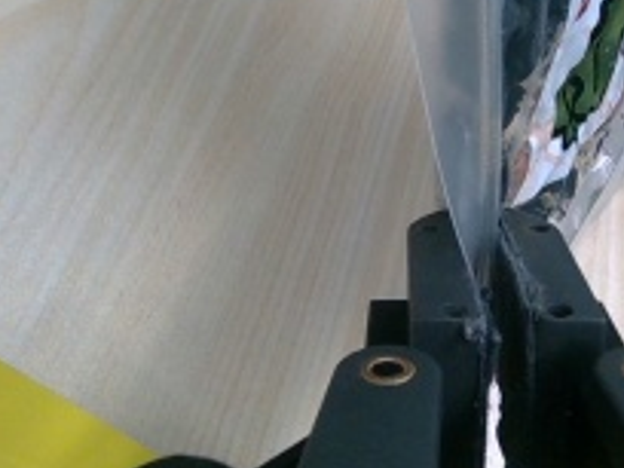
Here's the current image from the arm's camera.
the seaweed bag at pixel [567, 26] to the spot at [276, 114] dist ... 106 mm
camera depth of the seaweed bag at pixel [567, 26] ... 105 mm
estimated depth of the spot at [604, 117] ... 157 mm
